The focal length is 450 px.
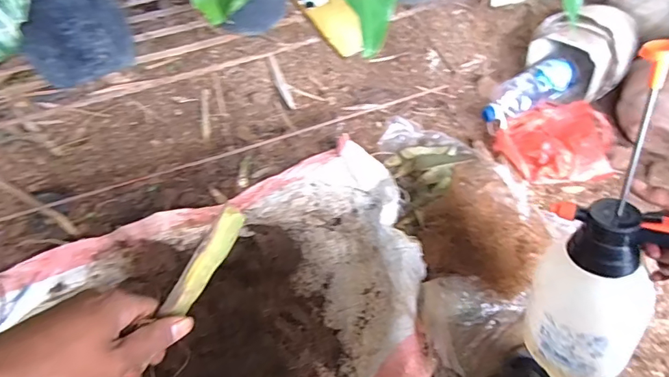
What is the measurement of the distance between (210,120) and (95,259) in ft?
1.24

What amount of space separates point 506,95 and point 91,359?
963 mm

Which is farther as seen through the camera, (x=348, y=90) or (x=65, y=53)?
(x=348, y=90)

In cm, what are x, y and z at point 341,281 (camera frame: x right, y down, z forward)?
(1.3, 16.2, 79.1)

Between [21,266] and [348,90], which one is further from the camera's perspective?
[348,90]

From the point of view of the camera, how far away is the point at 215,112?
1.03 m

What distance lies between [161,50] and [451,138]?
2.458ft

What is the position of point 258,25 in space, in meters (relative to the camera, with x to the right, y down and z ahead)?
(-0.121, -0.259, 0.720)

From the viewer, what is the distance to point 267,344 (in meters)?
0.68

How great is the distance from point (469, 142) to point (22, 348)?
2.925 feet

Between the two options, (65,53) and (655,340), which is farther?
(655,340)

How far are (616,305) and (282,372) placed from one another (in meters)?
0.45

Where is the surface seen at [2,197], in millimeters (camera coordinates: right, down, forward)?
(-681, 18, 927)

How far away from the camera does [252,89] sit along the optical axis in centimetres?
106.5

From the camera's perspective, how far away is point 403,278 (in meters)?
0.73

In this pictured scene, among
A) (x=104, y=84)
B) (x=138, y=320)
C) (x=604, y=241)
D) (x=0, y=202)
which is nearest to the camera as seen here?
(x=138, y=320)

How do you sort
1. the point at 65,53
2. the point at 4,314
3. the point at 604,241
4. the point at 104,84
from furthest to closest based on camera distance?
the point at 104,84
the point at 4,314
the point at 65,53
the point at 604,241

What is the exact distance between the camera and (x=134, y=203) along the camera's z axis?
2.918ft

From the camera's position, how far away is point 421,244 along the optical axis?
783mm

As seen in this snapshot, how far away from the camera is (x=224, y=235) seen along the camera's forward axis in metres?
0.42

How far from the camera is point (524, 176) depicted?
937 mm

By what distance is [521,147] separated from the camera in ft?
3.14

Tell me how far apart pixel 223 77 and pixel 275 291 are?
1.956 ft
